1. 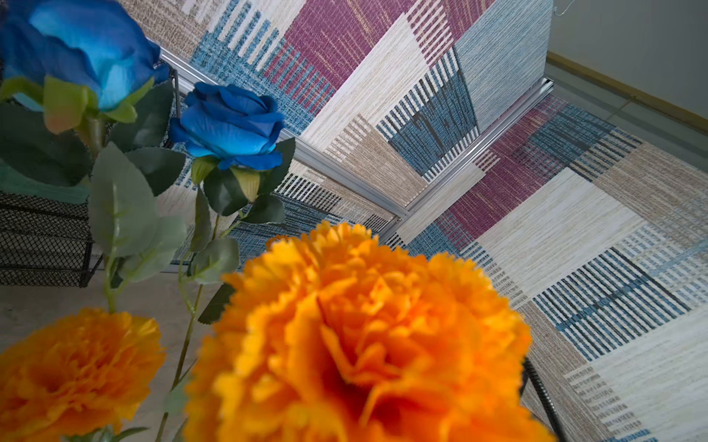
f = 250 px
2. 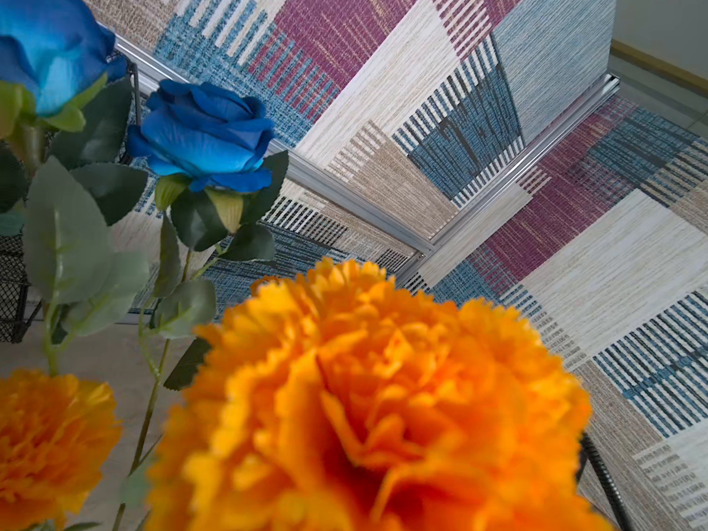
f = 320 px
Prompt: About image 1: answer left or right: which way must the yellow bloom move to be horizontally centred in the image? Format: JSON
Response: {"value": "right"}

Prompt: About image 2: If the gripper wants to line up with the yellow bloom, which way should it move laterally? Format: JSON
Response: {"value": "left"}

